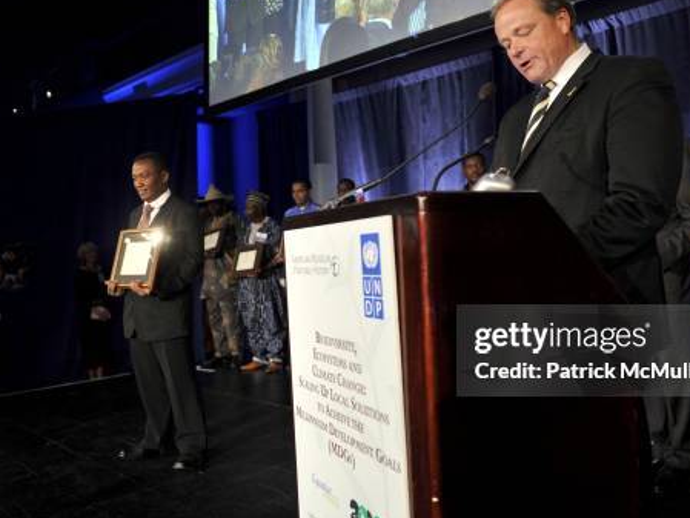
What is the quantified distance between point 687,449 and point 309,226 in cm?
219

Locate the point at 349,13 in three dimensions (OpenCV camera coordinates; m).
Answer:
(0.04, -1.97, 5.16)

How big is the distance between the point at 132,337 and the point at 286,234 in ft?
7.84

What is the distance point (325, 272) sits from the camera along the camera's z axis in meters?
1.10

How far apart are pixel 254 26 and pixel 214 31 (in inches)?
29.1

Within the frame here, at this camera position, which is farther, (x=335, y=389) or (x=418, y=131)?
(x=418, y=131)

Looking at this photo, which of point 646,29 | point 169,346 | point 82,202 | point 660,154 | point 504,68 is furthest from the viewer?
point 82,202

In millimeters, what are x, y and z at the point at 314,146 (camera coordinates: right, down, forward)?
(-355, -1303, 7536)

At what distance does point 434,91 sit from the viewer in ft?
21.6

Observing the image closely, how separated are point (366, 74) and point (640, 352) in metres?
6.60

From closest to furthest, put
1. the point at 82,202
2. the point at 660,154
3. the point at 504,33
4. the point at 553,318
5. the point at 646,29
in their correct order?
the point at 553,318 → the point at 660,154 → the point at 504,33 → the point at 646,29 → the point at 82,202

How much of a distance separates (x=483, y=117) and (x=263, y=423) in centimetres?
357

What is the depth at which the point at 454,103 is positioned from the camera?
6.42 metres

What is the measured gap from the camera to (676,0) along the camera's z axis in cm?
466

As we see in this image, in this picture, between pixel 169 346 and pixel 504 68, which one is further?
pixel 504 68

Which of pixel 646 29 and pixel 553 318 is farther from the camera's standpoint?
pixel 646 29

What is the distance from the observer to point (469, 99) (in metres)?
6.23

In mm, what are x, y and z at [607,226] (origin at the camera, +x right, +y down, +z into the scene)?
(452, -55, 1098)

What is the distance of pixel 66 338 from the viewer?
327 inches

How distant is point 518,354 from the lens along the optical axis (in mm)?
939

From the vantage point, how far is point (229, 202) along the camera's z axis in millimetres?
7051

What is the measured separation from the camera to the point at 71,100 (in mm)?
13764

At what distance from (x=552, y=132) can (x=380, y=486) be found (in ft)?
2.73
